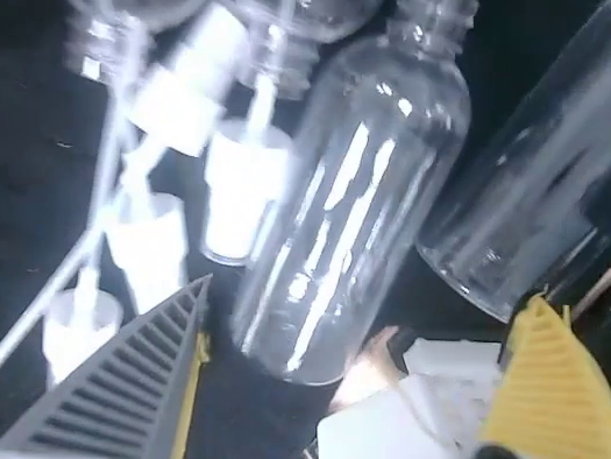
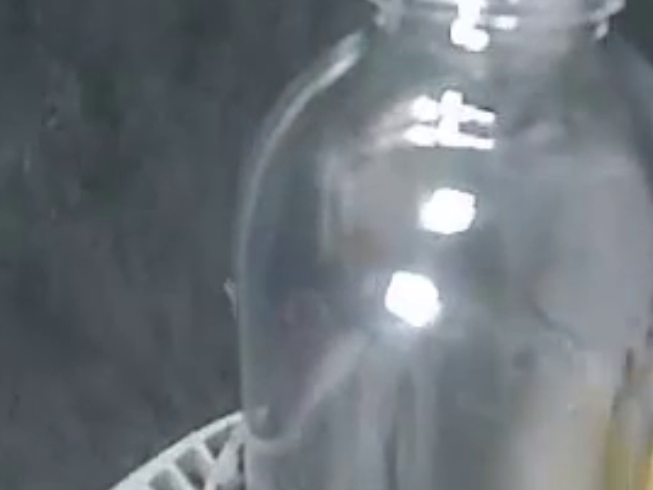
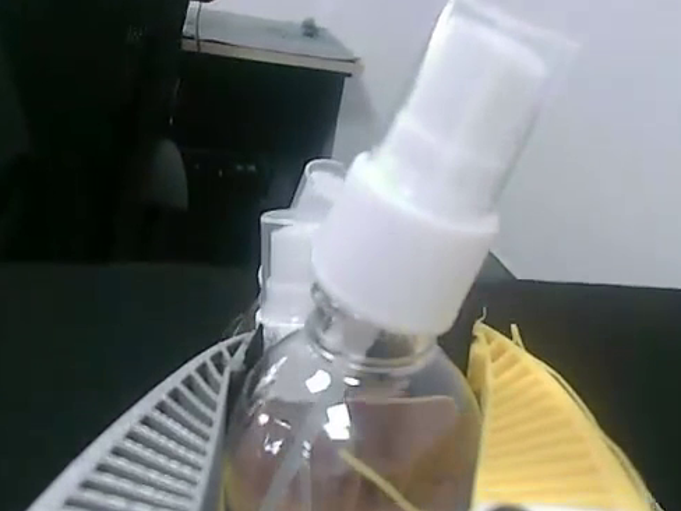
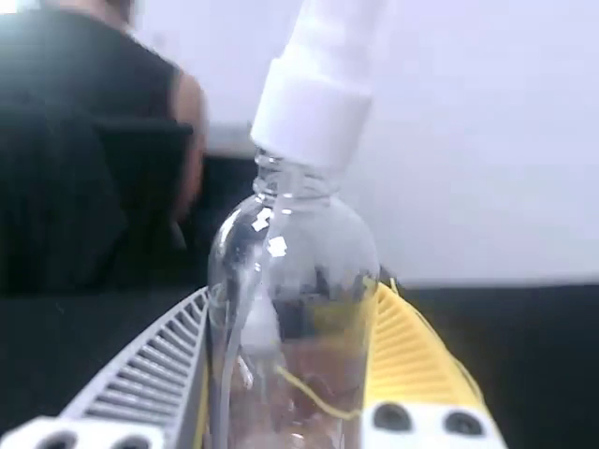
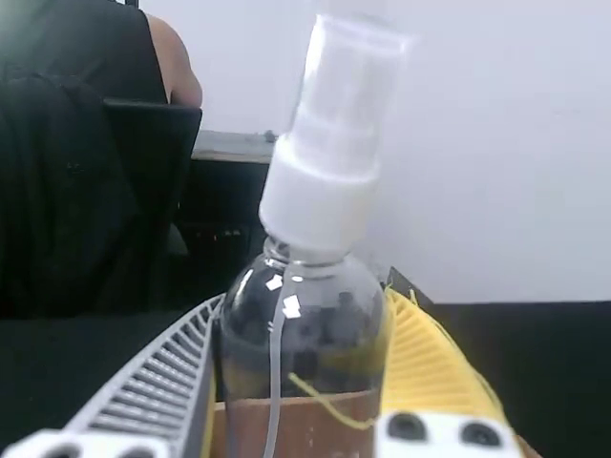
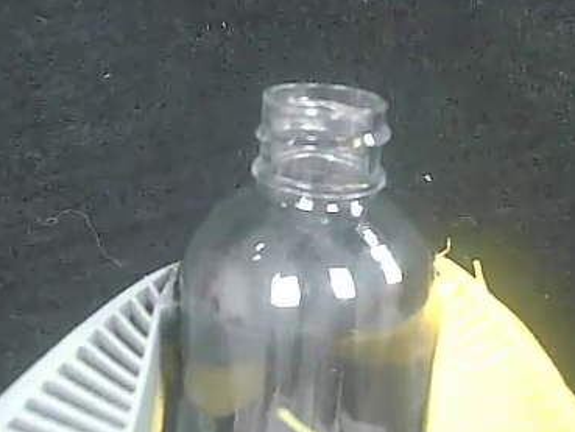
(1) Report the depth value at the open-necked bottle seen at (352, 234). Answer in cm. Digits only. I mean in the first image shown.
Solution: 14.8
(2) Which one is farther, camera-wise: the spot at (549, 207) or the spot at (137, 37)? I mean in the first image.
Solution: spot at (549, 207)
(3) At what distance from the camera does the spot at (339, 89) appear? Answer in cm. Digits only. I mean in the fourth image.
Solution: 8.2
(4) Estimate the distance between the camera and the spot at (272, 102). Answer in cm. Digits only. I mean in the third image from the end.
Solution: 8.7
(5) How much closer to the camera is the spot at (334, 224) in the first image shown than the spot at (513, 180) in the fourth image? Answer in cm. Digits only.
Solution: 73.1
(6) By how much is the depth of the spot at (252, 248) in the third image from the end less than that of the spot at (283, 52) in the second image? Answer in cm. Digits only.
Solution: 3.4
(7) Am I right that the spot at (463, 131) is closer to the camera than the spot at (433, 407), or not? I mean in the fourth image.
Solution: No
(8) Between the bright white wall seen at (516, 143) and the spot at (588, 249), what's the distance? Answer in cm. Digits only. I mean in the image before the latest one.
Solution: 23.7
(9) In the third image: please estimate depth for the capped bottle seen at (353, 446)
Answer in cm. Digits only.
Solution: 9.8
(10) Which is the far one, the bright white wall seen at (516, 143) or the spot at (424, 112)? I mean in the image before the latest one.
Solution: spot at (424, 112)
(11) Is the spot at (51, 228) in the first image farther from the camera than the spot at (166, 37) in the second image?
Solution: Yes
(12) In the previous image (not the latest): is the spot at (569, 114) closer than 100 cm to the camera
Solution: Yes
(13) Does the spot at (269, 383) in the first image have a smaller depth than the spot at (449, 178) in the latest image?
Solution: No
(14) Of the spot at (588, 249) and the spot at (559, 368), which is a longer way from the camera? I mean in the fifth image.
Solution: spot at (588, 249)
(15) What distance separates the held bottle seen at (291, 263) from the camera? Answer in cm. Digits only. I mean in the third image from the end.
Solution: 9.5
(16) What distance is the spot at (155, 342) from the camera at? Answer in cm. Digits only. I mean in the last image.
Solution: 10.8
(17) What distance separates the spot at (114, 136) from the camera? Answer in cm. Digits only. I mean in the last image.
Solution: 17.9
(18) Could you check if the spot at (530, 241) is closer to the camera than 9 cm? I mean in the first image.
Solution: No
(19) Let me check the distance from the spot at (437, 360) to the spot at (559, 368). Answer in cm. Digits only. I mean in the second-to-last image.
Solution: 36.4
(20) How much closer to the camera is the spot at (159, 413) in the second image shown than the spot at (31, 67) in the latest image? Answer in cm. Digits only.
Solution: 3.3
